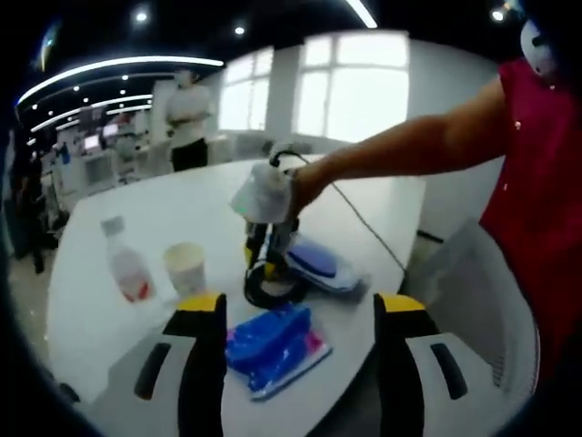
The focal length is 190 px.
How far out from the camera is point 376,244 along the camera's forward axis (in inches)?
18.98

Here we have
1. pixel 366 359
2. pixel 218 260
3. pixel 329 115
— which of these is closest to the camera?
pixel 366 359

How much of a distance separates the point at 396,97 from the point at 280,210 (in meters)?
2.515

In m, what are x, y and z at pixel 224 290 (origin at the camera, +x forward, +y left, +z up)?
(0.296, 0.128, -0.132)

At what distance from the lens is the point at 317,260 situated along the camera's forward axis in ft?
1.116

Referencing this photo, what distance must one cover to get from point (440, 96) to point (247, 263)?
259.9cm

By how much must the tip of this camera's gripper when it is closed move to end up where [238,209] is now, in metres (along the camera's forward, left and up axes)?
(0.114, 0.074, 0.056)

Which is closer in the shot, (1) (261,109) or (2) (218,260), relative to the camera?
(2) (218,260)

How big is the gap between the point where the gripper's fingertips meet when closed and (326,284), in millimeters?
195

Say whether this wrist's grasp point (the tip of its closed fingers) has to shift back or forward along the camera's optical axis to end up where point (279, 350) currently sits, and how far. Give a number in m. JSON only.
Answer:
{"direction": "forward", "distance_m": 0.067}

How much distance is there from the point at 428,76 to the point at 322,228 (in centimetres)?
248.3

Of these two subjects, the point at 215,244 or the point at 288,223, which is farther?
the point at 215,244

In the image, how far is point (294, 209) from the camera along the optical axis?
11.02 inches

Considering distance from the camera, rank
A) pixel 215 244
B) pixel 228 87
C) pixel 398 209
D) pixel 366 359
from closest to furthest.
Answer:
pixel 366 359 < pixel 215 244 < pixel 398 209 < pixel 228 87

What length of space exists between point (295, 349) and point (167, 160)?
2463 millimetres

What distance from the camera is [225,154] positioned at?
3.018m

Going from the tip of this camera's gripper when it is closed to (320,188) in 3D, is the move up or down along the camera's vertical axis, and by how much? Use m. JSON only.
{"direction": "up", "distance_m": 0.089}

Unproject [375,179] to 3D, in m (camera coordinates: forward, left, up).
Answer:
(1.228, -0.520, 0.232)

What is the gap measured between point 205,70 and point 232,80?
1383mm

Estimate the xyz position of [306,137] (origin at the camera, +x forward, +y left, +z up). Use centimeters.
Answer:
(283.0, -12.8, 119.1)

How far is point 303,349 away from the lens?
0.202 metres

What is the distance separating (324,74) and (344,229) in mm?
2800

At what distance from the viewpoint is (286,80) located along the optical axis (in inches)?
107.00

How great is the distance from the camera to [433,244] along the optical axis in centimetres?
196.9

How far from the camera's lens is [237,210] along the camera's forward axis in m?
0.239

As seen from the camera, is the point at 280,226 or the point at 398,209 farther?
the point at 398,209

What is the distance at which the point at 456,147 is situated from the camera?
0.632 feet
